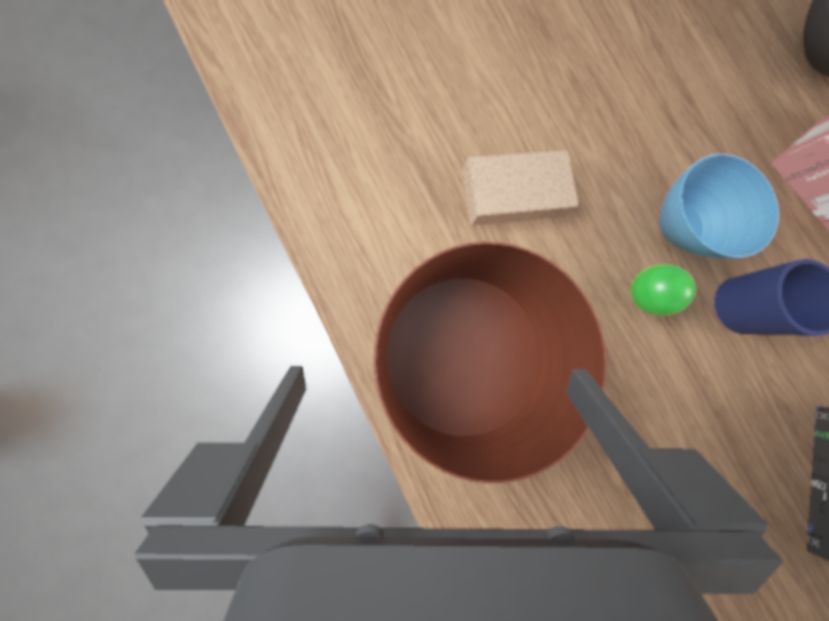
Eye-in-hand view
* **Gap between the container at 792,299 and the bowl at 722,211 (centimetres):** 1.8
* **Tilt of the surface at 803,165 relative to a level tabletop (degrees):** 90
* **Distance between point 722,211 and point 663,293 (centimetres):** 11.4
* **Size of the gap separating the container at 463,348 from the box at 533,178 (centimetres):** 4.1
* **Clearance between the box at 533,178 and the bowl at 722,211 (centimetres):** 6.8
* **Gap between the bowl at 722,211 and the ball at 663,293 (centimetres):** 1.8
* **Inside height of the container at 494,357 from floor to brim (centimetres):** 6.4
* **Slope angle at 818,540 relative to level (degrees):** 90
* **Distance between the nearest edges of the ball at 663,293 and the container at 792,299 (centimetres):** 4.6
